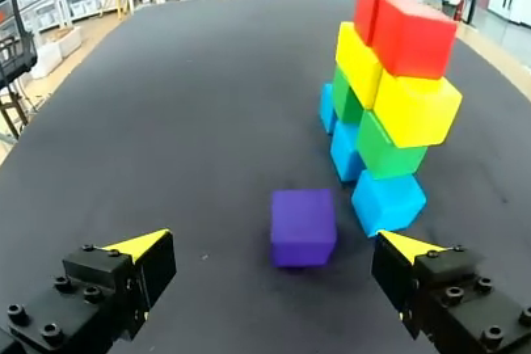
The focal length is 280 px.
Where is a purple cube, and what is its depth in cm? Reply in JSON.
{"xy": [303, 232], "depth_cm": 12.2}
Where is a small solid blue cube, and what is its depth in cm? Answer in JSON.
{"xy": [346, 159], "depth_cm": 17.1}
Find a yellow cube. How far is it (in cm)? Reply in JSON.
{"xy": [358, 62], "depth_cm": 14.7}
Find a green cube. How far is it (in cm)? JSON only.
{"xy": [387, 160], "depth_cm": 13.3}
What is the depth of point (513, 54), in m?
2.687
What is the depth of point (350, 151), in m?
0.166
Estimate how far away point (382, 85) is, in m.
0.127
